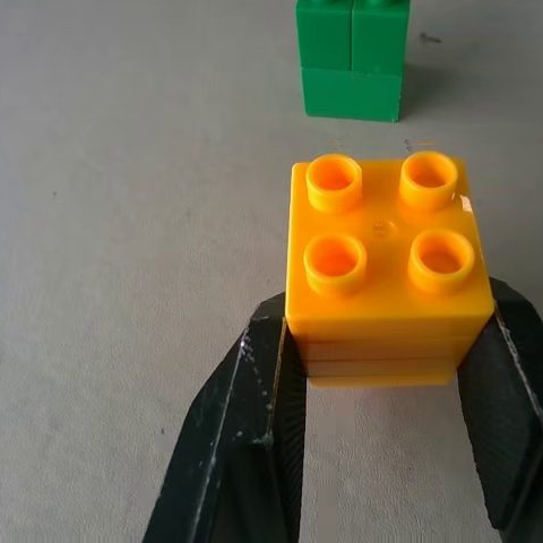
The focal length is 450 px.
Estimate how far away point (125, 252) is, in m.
0.122
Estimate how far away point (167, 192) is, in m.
0.131
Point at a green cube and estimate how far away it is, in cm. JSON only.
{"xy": [379, 22], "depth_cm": 12.2}
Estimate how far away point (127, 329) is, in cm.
11.0
